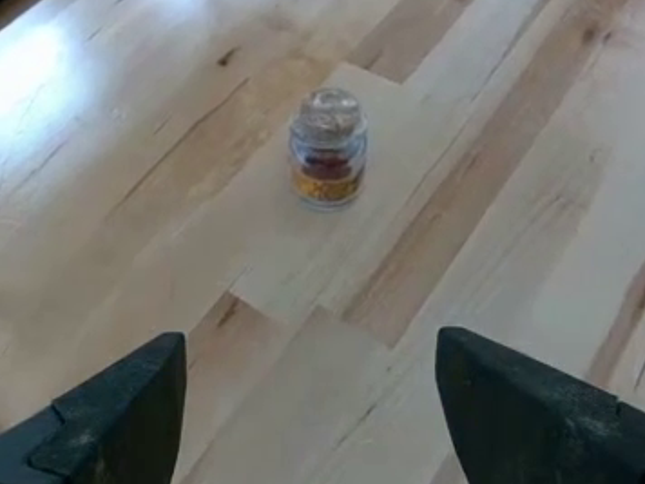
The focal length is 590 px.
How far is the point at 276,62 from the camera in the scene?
40.3 centimetres

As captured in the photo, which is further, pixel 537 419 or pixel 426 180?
pixel 426 180

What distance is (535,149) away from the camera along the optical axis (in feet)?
1.178

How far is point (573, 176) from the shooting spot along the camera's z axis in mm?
348

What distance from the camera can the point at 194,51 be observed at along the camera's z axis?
16.16 inches

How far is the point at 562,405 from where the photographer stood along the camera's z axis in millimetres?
76

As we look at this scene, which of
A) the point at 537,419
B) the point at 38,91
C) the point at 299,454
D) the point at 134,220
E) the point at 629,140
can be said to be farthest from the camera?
the point at 38,91

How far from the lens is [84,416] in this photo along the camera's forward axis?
0.067 metres

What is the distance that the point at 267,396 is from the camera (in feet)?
0.912

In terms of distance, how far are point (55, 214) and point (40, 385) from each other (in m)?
0.107

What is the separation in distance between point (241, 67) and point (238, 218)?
0.411 feet

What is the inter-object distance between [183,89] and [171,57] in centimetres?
3.7

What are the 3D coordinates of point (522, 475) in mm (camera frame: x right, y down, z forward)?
(26, 31, 80)

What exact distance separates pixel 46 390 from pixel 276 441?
118mm

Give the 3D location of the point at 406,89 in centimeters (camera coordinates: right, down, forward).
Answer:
(5.3, -9.7, 38.7)

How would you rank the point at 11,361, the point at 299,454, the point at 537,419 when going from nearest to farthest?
1. the point at 537,419
2. the point at 299,454
3. the point at 11,361

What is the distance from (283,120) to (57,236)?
15.6 centimetres

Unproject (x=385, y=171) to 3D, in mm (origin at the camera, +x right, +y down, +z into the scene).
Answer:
(35, -41, 351)

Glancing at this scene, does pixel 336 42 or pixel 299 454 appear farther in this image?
pixel 336 42

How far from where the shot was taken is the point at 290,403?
27.6 cm

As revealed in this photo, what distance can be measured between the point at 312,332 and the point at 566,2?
0.305 metres

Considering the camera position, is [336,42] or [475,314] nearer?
[475,314]

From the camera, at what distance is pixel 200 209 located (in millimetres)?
336
